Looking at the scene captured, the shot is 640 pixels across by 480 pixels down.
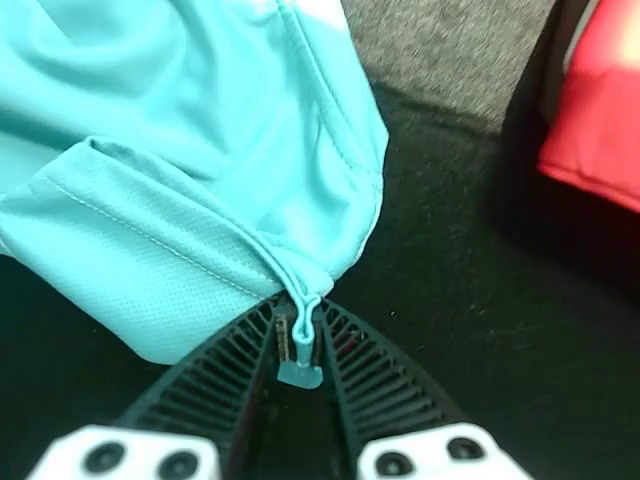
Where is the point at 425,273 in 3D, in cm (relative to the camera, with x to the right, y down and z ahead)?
(4.3, 1.5, 20.9)

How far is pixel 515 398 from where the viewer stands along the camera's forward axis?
227 millimetres

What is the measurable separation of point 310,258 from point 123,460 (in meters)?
0.093

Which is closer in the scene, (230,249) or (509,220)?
(230,249)

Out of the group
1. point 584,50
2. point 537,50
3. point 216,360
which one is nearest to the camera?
point 216,360

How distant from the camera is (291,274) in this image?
14.4 centimetres

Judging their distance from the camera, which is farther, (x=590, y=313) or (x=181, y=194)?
(x=590, y=313)

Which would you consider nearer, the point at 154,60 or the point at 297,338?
the point at 297,338

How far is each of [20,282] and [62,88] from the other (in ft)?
0.287

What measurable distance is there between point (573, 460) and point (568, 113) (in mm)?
186

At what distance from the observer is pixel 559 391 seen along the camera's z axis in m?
0.229

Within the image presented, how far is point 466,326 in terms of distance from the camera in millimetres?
217

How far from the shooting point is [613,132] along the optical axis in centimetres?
14.6

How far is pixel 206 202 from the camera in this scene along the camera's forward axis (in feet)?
0.508

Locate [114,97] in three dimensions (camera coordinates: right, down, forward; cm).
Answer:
(-7.8, -5.1, 16.3)

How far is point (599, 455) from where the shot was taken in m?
0.239

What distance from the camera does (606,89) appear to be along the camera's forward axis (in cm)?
14.4

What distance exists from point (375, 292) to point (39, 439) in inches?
6.64

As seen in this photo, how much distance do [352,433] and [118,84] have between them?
144 millimetres

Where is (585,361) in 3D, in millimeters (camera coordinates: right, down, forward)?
(127, 61, 227)

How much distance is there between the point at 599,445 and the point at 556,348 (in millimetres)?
64

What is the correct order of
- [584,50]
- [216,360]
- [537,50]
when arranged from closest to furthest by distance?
[216,360]
[584,50]
[537,50]

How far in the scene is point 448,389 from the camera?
0.730 feet
